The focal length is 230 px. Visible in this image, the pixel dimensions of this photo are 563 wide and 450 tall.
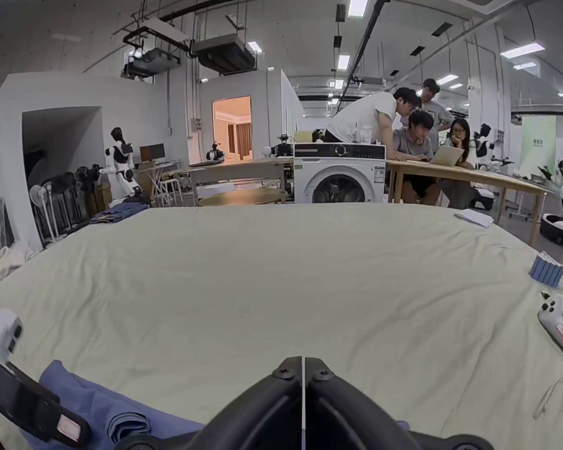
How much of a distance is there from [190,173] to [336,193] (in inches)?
41.84

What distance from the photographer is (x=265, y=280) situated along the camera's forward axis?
0.425 meters

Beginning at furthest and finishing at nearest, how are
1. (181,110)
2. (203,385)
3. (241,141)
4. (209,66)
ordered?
1. (241,141)
2. (181,110)
3. (209,66)
4. (203,385)

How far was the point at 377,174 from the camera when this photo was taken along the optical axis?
4.520 ft

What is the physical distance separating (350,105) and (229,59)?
4.448m

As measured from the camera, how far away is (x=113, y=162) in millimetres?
3078

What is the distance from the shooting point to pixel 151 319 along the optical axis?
32.5cm

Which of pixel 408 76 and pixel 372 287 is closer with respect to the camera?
pixel 372 287

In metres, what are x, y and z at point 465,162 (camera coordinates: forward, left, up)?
(1.778, -1.783, 0.698)

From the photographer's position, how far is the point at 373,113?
1.686 metres

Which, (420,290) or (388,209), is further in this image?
(388,209)

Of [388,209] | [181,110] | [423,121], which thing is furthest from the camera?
[181,110]

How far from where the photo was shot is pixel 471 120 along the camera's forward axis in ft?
14.724

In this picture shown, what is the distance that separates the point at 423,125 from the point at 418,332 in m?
2.176

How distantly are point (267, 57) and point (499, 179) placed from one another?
27.847ft

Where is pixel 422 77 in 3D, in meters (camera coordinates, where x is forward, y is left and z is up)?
(6.424, -4.885, 5.654)

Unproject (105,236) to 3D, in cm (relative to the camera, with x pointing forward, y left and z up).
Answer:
(77.1, 71.0, -1.8)

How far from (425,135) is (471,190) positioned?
70.5 cm

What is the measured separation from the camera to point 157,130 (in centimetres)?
536.9

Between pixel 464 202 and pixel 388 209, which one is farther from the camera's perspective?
pixel 464 202

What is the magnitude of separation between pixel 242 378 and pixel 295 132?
812.2 centimetres

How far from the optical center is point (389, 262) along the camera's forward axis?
1.505 feet

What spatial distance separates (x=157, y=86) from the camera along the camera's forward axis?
5.138 m
